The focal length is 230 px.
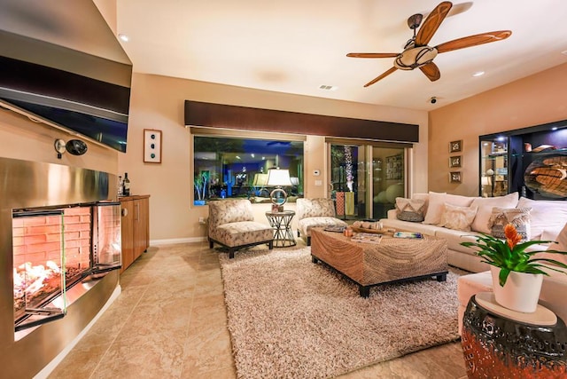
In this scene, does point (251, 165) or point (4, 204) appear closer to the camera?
point (4, 204)

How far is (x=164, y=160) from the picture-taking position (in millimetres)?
3957

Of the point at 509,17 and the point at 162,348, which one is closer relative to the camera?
the point at 162,348

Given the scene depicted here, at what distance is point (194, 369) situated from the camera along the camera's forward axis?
1.29 m

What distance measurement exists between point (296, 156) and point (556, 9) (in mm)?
3720

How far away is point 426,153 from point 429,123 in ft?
2.40

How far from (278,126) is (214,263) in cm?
271

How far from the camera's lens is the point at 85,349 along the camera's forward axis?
145cm

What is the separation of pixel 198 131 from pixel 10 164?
3.27 m

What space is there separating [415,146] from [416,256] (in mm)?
4247

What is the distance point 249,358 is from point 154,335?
73 cm

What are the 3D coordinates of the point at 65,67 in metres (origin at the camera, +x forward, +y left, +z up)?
(1.36, 1.27, 0.71)

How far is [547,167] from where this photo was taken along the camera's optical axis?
3.61m

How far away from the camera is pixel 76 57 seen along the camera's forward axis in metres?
1.45

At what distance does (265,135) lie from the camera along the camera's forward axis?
4.53 metres

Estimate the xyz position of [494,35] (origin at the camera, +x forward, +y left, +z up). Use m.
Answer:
(2.10, -1.91, 1.39)

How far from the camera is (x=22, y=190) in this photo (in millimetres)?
1071

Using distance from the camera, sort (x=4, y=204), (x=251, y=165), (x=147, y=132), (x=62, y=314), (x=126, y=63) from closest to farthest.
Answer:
(x=4, y=204), (x=62, y=314), (x=126, y=63), (x=147, y=132), (x=251, y=165)

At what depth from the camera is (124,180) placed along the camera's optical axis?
343 centimetres

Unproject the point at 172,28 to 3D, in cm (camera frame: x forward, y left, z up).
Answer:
(270, 129, 186)

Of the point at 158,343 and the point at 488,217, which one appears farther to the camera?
the point at 488,217

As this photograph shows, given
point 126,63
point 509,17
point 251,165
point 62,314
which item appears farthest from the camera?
point 251,165

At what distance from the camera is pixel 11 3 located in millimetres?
1007
